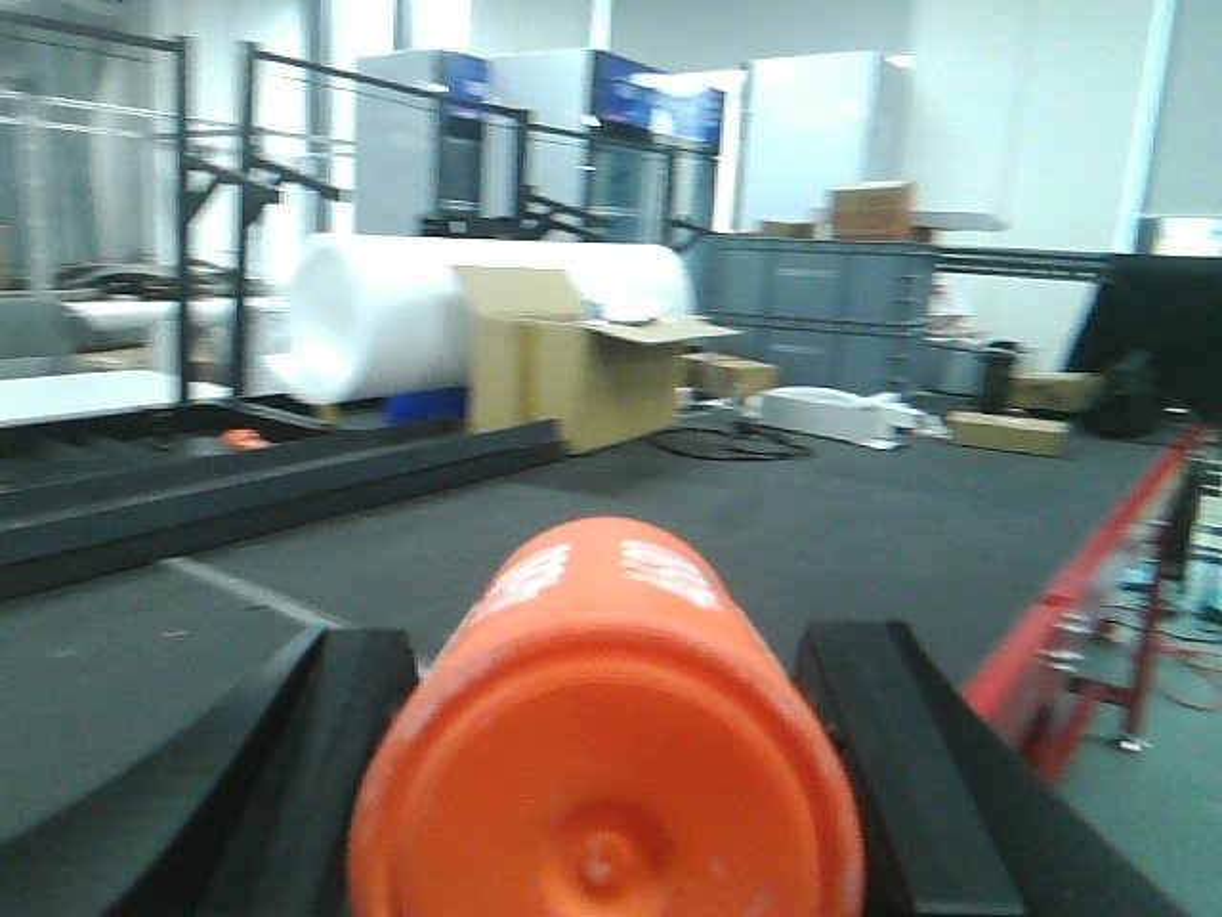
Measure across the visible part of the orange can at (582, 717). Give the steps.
Actual span ≈ 4.0 cm
Opposite edges: (398, 717), (814, 717)
Span in pixels = 814 − 398 = 416 px
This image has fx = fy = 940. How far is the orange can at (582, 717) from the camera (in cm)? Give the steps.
Distance = focal length × actual span / span in pixels = 940 × 4.0 / 416 = 9.0 cm
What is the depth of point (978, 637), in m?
1.063
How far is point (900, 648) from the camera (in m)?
0.109
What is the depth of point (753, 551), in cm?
129.9
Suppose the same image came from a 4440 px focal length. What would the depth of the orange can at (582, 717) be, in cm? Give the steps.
Distance = focal length × actual span / span in pixels = 4440 × 4.0 / 416 = 42.7 cm
